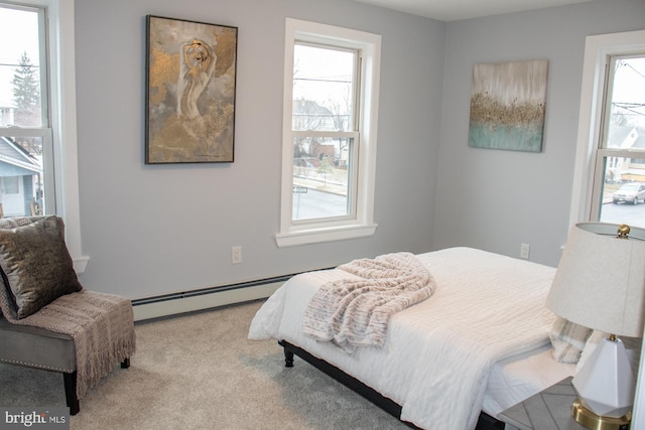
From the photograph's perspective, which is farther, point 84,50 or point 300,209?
point 300,209

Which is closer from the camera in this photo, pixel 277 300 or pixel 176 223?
pixel 277 300

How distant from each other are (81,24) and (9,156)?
86cm

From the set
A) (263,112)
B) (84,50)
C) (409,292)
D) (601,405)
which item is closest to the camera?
(601,405)

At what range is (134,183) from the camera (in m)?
3.56

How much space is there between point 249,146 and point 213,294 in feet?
3.58

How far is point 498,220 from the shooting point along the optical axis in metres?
4.82

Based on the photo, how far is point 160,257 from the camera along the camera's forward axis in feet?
12.2

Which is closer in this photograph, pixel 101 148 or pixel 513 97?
pixel 101 148

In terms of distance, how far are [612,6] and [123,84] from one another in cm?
339

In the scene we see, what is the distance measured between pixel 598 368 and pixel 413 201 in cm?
364

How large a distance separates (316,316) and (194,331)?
1199mm

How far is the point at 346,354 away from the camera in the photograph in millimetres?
2600

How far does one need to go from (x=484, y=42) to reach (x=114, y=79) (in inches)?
120

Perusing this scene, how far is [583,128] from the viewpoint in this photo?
4164mm

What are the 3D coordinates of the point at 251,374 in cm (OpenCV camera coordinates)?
(-39, 87, 304)

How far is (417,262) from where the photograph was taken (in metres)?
3.21

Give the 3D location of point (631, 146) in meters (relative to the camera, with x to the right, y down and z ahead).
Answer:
(2.23, -0.50, 4.05)

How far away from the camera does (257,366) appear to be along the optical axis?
3.13 metres

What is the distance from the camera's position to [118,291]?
3.58 meters

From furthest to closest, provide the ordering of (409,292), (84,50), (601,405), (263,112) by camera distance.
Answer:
(263,112) > (84,50) > (409,292) > (601,405)

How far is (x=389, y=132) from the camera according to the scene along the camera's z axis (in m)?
4.83

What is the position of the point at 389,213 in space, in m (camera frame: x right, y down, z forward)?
(0.59, -0.01, 4.96)
